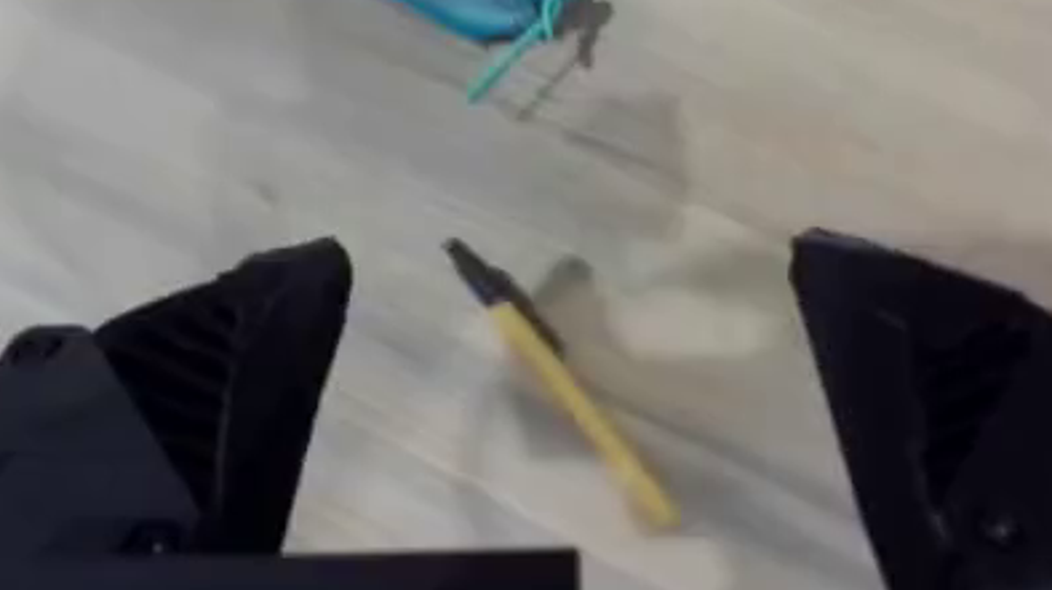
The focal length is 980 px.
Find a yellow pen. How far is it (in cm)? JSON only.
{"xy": [527, 335], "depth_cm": 39.5}
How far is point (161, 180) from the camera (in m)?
0.425
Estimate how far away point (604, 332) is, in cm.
39.9
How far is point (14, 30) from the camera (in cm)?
43.8
